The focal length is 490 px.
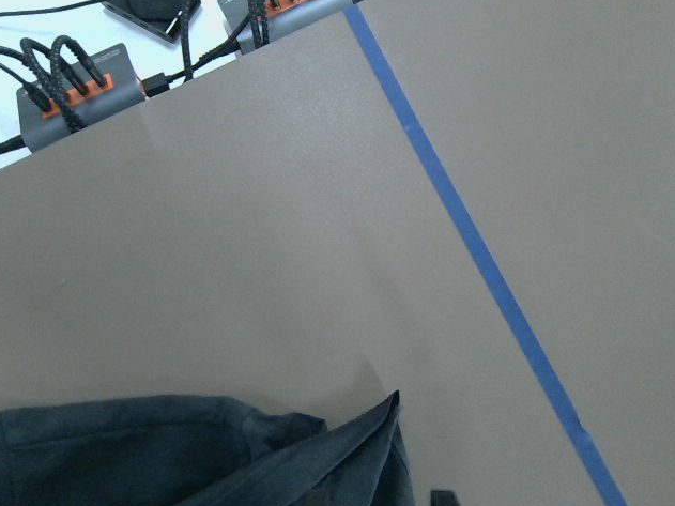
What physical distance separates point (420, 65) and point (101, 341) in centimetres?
24.0

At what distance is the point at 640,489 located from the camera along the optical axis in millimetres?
251

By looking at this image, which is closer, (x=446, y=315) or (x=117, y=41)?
(x=446, y=315)

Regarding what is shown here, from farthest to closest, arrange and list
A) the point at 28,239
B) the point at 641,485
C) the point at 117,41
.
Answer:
the point at 117,41, the point at 28,239, the point at 641,485

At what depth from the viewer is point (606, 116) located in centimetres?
28.8

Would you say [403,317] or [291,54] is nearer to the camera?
[403,317]

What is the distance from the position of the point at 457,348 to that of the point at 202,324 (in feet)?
0.452

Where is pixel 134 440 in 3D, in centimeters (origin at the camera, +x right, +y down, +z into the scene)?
(-10.6, 9.7, 25.7)

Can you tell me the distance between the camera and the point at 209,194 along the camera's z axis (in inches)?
11.12

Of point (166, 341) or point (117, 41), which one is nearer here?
point (166, 341)

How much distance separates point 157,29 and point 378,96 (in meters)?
0.212

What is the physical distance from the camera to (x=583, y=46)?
296 millimetres

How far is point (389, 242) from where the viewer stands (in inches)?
10.88

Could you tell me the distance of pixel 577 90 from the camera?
0.291 metres

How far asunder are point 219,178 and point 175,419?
13.4 cm

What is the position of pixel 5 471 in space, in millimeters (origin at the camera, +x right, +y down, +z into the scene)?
(-172, 113, 255)

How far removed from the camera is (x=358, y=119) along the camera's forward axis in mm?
290

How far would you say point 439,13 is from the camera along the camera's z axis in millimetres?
301

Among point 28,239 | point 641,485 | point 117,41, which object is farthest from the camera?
point 117,41

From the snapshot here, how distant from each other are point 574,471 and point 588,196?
148 millimetres

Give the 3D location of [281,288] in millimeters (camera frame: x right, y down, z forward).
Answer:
(-31, 19, 272)

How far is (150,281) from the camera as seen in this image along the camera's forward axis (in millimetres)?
273

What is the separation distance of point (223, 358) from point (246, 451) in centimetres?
4.9
